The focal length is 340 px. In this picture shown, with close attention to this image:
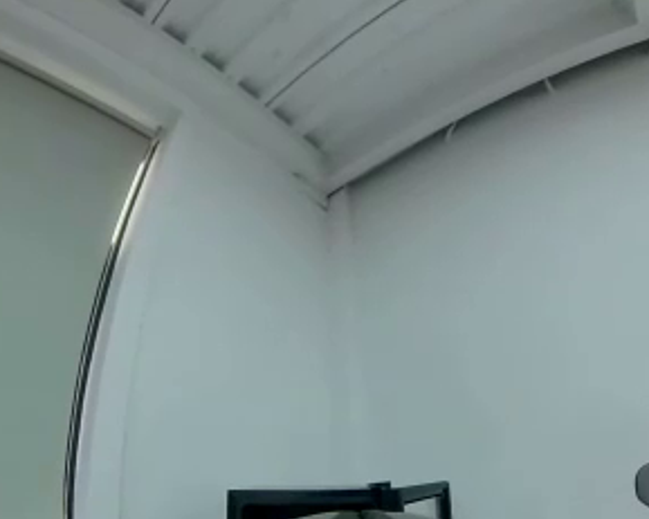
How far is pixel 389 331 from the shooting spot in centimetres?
159.7

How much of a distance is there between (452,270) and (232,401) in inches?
44.60

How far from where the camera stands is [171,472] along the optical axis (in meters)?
0.917

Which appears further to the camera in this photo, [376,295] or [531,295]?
[376,295]

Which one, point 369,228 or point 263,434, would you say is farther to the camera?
point 369,228

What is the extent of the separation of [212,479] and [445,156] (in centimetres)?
200.1

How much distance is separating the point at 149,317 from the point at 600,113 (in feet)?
7.340

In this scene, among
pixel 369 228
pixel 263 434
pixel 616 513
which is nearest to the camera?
pixel 616 513

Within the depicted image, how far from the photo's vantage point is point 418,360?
1419 mm

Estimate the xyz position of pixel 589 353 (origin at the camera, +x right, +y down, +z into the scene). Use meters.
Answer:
(0.957, 0.296, 0.975)

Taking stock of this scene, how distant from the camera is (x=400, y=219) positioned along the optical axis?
1927 millimetres

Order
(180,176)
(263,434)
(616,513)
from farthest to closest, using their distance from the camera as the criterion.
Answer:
(180,176) > (263,434) > (616,513)

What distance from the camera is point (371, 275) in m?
1.859

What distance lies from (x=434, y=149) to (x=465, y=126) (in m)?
0.233

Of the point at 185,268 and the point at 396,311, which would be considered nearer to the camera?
the point at 185,268

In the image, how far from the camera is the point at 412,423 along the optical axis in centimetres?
128.3

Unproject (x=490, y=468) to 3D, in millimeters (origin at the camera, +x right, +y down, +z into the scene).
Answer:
(612, 749, 988)

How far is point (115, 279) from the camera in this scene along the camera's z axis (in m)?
1.170

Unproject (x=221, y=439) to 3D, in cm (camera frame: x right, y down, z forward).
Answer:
(-39.4, 63.5, 109.8)

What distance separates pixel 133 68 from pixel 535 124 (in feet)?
6.576

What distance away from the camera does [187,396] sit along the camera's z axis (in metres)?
1.095

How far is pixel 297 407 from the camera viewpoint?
4.658ft

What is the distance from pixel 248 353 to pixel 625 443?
1.469 metres
